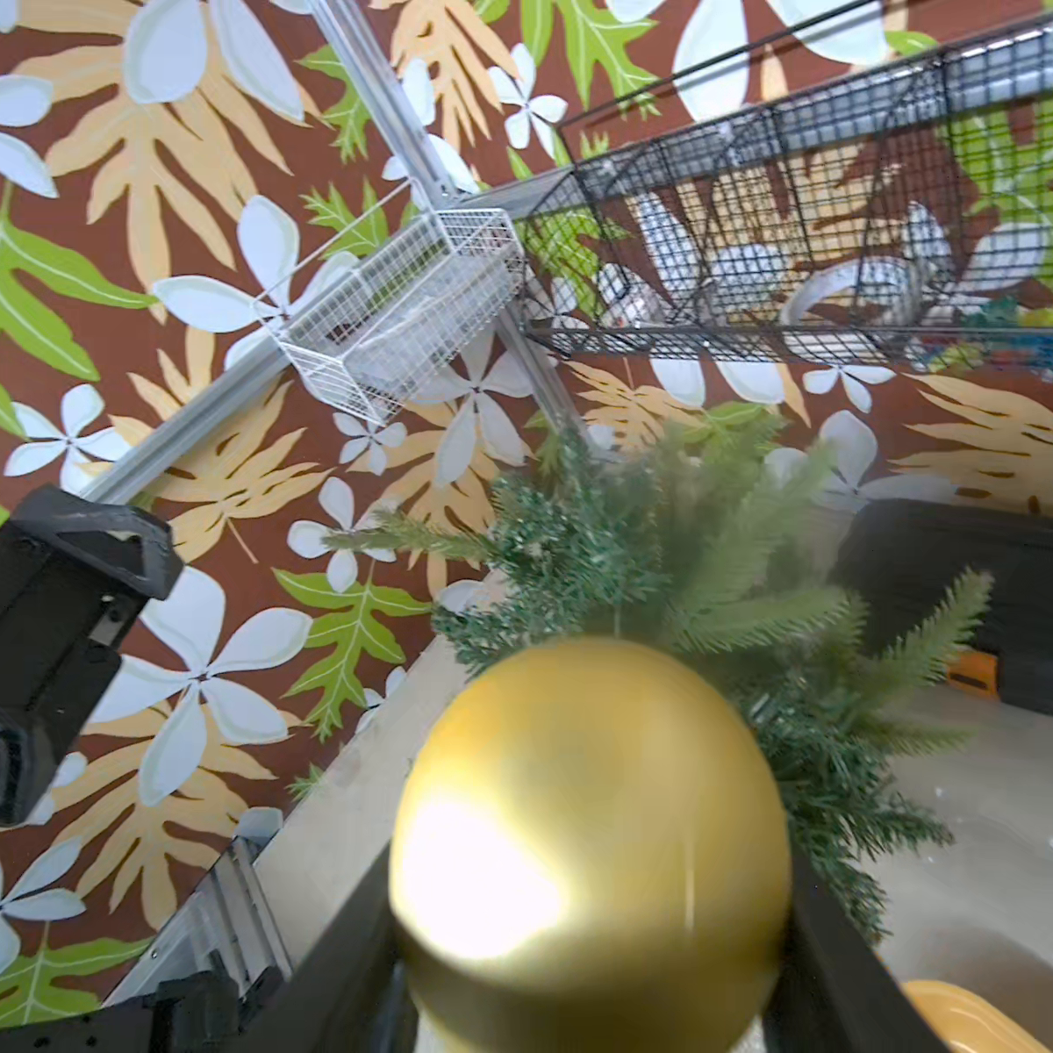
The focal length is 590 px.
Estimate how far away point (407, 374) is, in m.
0.636
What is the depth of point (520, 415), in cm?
95.7
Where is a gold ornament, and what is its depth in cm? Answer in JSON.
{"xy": [588, 839], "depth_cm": 6.6}
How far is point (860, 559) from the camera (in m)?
0.543
